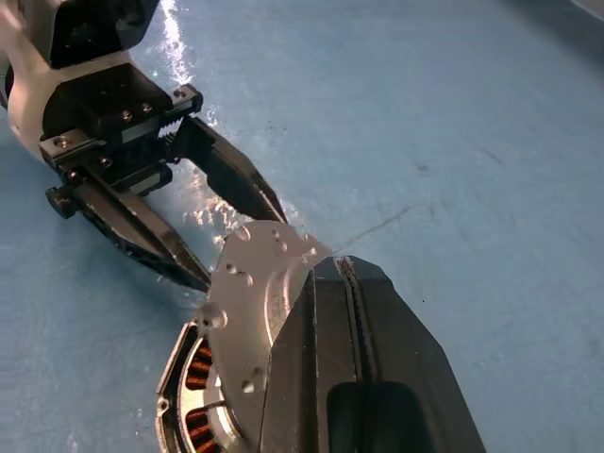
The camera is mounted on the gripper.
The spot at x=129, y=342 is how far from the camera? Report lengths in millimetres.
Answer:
177
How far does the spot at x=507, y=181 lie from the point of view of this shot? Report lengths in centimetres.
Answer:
27.5
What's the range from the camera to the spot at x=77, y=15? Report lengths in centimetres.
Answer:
13.1
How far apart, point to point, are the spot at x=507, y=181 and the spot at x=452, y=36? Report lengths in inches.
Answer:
8.8
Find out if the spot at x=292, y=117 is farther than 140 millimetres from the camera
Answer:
Yes
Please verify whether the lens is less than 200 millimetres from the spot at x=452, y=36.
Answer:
No
